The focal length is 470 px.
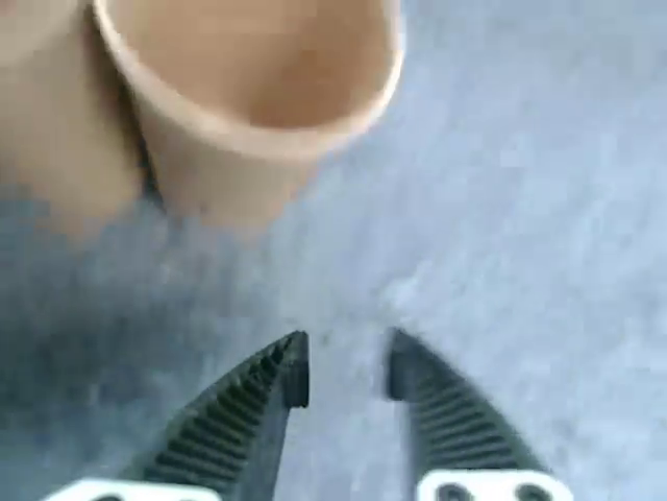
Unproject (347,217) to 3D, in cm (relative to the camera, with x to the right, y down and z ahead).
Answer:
(0.8, -1.1, 22.5)

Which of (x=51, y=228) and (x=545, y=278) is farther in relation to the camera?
(x=545, y=278)

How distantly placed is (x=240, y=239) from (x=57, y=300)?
72 millimetres

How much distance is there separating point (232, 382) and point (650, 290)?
0.829ft

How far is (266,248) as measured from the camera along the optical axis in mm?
208

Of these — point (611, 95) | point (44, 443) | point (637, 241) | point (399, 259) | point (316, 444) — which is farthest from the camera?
point (611, 95)

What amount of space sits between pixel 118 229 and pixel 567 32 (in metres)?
0.317

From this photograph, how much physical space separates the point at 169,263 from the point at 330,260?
69 millimetres

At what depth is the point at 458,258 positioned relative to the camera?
0.235 m

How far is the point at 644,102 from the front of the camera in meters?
0.324

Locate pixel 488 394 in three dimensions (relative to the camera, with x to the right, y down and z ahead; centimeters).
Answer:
(7.1, 6.8, 21.4)

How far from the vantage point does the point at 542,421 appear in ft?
0.713

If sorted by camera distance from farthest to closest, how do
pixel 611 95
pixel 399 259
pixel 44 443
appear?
pixel 611 95, pixel 399 259, pixel 44 443

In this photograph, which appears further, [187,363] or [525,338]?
[525,338]

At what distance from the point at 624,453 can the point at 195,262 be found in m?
0.217

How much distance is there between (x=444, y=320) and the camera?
0.220 meters

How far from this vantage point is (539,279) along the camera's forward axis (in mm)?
245

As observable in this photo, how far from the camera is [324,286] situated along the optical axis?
0.210 metres

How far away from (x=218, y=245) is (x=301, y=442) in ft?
0.283

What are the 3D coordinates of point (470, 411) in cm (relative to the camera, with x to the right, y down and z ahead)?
(2.8, 3.4, 9.6)

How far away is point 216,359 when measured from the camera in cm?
18.7

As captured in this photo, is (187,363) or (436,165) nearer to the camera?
(187,363)

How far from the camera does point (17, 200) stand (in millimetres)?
186
